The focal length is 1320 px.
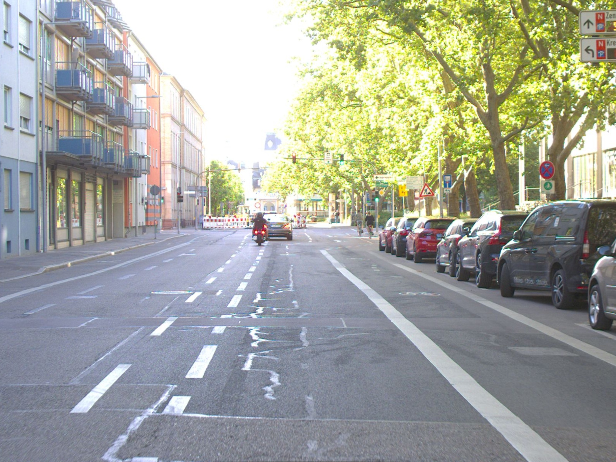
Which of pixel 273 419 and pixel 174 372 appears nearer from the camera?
pixel 273 419

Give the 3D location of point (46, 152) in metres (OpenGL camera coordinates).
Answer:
(-9.65, 2.88, -48.69)

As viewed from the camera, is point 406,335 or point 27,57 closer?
point 406,335

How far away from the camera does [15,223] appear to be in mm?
43560

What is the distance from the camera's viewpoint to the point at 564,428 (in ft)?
30.1

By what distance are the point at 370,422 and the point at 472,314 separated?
10052 mm

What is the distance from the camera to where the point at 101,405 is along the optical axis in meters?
10.1

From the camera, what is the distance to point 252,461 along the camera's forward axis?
797 centimetres

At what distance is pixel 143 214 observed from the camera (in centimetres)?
7840

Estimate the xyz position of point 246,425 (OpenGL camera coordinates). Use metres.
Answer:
(-0.44, -1.37, -9.33)

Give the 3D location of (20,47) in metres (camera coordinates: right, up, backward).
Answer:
(-9.67, 6.13, -44.39)

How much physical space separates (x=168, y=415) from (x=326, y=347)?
5014 millimetres

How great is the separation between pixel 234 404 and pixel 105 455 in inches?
88.6

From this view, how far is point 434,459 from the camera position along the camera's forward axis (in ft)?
26.1

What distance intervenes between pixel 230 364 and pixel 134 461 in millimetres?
5068

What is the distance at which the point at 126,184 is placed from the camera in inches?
3054

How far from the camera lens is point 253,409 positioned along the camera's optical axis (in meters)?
9.95

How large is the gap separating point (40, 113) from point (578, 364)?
1488 inches

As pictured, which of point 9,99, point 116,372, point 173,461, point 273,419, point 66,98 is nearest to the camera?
point 173,461

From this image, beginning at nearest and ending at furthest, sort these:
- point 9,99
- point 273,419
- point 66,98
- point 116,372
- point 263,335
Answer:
1. point 273,419
2. point 116,372
3. point 263,335
4. point 9,99
5. point 66,98

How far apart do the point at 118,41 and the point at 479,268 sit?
36.0 metres

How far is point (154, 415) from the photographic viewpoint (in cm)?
976

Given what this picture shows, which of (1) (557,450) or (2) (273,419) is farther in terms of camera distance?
(2) (273,419)
